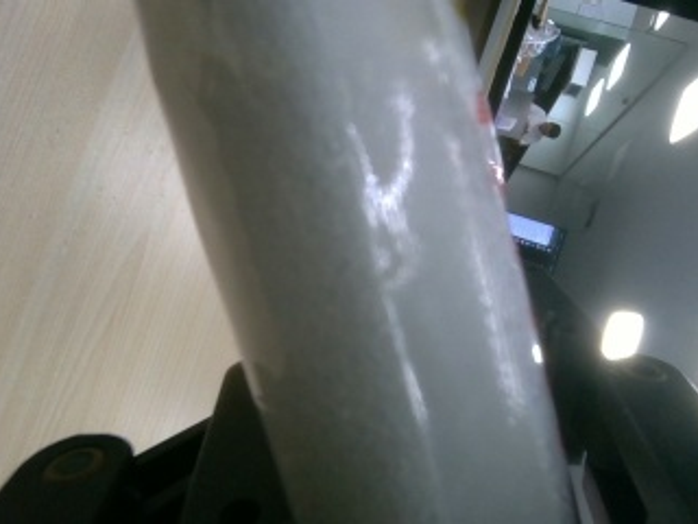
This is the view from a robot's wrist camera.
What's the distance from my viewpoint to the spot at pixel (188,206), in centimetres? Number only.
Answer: 32
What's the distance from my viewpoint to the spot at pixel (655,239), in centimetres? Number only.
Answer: 318
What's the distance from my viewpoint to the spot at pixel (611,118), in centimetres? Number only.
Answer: 362
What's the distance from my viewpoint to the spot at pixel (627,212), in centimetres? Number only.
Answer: 344
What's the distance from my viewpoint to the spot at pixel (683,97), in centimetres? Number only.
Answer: 329
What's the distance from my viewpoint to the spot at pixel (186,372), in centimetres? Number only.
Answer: 40
